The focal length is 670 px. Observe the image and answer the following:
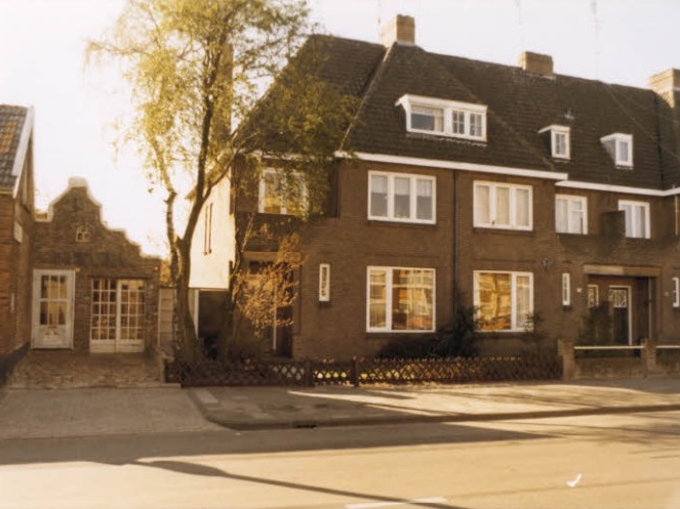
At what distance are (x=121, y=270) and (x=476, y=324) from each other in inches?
483

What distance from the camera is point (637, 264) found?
1036 inches

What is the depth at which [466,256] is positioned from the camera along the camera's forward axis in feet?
75.5

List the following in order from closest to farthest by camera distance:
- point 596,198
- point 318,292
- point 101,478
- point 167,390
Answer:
point 101,478
point 167,390
point 318,292
point 596,198

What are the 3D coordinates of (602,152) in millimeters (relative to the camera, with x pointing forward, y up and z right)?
(27778, 4234, 10837)

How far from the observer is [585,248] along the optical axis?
25.3 meters

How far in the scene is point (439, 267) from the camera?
74.1 feet

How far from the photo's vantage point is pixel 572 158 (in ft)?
87.6

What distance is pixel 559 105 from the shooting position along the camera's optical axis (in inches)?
1129

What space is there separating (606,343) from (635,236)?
7107mm

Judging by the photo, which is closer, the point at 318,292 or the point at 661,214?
the point at 318,292

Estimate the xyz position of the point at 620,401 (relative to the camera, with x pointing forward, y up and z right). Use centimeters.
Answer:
(1571, -345, 653)

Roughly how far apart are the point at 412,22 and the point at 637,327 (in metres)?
15.4

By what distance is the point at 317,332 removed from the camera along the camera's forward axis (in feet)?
67.8

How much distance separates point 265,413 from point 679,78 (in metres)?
27.8

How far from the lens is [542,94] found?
2873 cm

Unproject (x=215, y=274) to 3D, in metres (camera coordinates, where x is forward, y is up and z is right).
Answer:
(24.22, -0.74, -4.50)

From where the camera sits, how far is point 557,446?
422 inches

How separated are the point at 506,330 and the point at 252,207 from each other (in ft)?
32.3

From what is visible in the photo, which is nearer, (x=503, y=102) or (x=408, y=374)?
(x=408, y=374)

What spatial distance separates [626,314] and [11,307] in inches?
910

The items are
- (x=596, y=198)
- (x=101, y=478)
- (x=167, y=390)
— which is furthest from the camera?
(x=596, y=198)

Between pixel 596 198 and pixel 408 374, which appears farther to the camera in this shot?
pixel 596 198
